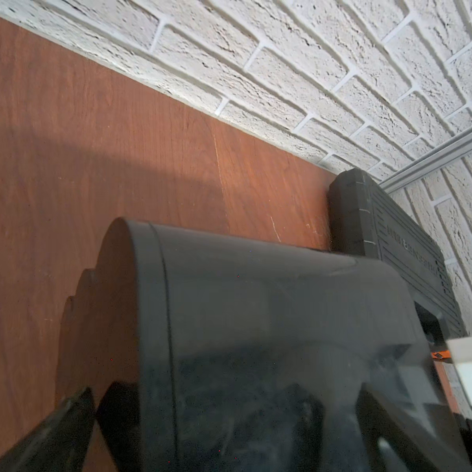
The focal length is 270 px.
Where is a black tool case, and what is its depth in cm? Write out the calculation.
Pixel: (406, 249)
Opposite edges: (328, 191), (465, 328)
Span in the image = √((465 − 328)² + (328 − 191)²) = 194 px
Physical span ≈ 40.4 cm
Distance = focal length × physical span ÷ span in the image = 270 × 40.4 ÷ 194 = 56.2 cm
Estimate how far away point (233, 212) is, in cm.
38.4
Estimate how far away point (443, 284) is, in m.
0.585
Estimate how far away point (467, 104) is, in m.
0.551
